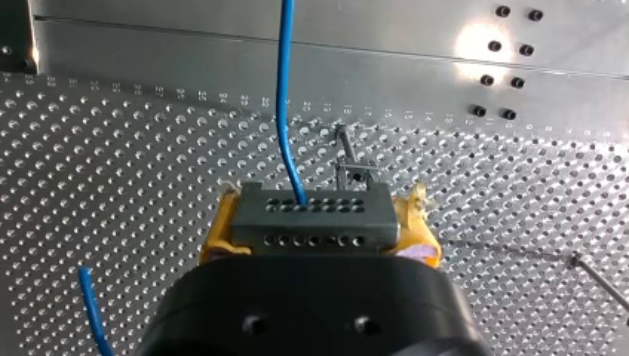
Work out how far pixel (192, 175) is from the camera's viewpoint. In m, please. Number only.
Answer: 0.454
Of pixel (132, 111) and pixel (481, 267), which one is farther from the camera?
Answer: pixel (481, 267)
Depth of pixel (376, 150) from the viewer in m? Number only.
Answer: 0.448
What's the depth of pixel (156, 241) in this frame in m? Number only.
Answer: 0.481
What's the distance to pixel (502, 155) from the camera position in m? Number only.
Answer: 0.452
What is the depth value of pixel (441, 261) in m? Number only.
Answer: 0.497
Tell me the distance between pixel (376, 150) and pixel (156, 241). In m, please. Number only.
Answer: 0.254
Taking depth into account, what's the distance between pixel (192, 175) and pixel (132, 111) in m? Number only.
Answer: 0.083
